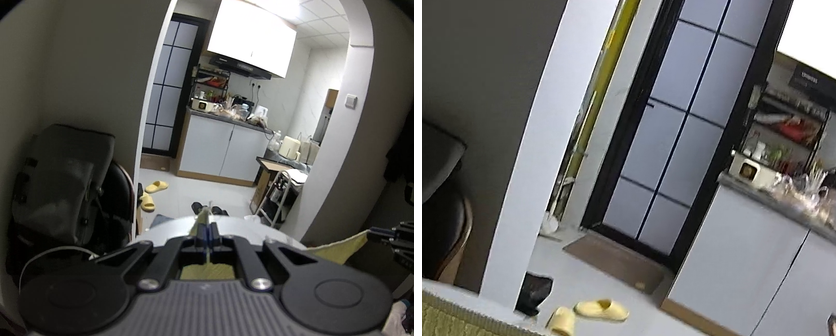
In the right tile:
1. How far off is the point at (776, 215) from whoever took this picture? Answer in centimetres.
187.2 centimetres
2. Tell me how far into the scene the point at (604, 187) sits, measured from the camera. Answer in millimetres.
2701 millimetres
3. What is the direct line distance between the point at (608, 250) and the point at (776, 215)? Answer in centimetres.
113.6 centimetres
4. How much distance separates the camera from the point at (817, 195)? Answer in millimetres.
1958 millimetres
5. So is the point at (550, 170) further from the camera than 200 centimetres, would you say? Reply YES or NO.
NO
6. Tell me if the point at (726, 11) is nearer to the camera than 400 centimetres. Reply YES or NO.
YES
